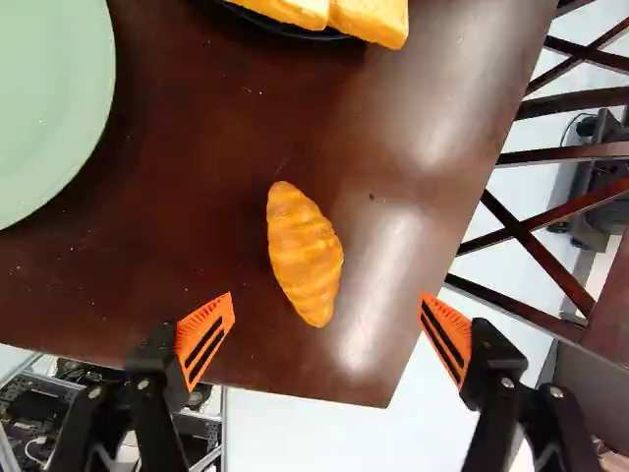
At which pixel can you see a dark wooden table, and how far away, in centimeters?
(196, 148), 19.6 centimeters

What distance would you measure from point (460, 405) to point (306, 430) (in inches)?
43.05

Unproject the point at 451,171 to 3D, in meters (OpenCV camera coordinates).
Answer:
(0.161, -0.093, 0.295)

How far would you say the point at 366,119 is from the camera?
24.6 centimetres

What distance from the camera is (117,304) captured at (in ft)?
0.628

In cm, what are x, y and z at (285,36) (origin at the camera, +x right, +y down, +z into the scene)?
(-3.4, -18.7, 20.7)

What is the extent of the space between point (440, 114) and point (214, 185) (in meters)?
0.266

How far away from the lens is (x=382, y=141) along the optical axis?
0.256m

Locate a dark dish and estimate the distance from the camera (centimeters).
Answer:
(295, 33), 19.6 centimeters

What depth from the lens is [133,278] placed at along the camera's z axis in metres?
0.193

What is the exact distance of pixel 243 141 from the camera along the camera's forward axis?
0.682ft

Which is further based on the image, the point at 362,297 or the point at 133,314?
the point at 362,297

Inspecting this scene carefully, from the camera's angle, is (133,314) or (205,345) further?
(133,314)

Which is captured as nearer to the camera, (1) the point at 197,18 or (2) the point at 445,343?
(2) the point at 445,343

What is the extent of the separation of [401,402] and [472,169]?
1461 millimetres

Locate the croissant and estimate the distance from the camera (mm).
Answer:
(306, 255), 198 mm

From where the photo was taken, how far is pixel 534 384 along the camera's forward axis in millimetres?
1852

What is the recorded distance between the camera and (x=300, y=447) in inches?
44.58

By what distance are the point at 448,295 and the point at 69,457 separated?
1.496 m

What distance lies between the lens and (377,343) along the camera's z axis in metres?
0.295
